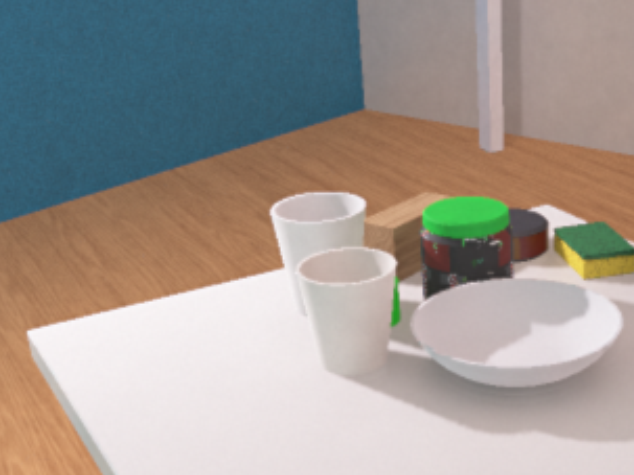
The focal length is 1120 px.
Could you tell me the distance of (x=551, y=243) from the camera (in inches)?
48.08

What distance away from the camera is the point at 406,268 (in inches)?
45.65

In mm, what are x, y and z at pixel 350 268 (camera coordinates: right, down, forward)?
(30, 28, 1005)

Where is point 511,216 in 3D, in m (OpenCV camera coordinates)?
(0.213, -0.023, 1.212)

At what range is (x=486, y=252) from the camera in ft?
3.376

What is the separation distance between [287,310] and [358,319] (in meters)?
0.181

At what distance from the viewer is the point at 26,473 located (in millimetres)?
2115

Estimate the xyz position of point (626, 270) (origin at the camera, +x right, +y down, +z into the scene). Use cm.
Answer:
(31.8, 3.4, 112.0)

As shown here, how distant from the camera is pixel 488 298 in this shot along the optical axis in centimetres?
102.4

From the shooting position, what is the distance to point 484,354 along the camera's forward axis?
0.972 m

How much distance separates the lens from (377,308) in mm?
944

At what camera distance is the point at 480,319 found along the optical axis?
1.014 metres

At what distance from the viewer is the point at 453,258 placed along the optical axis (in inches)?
40.67
